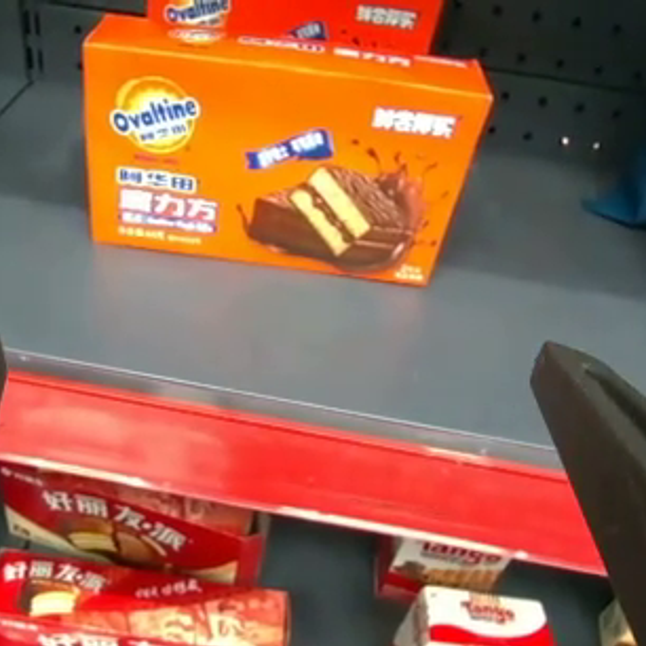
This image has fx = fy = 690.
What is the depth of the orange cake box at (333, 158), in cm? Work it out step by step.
Real size: about 17.4 cm
Endpoints: (87, 126), (466, 176)
Size in the image = sqrt((466 - 87)^2 + (176 - 126)^2) = 382 px
Distance from the camera = focal length * real size / size in the image = 690 * 17.4 / 382 = 31.4 cm
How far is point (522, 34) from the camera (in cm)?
44.4
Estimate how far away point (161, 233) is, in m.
0.348
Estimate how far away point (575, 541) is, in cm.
28.6
